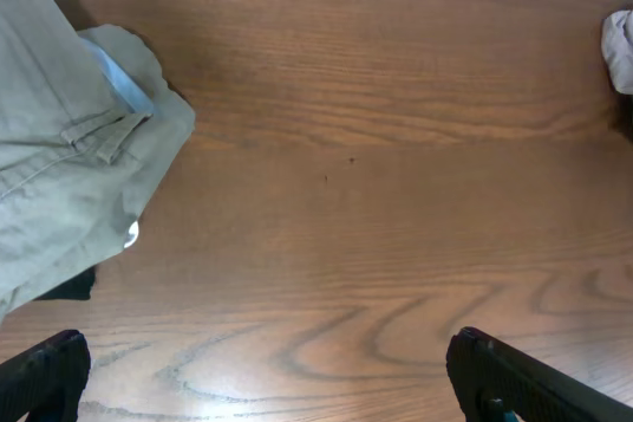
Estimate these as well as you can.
Prompt: Is the cloth seen at (28, 164) leftward or rightward of the gripper?
Response: Left

Prompt: The cloth seen at (28, 164) is how far from the camera?
Response: Approx. 233 mm

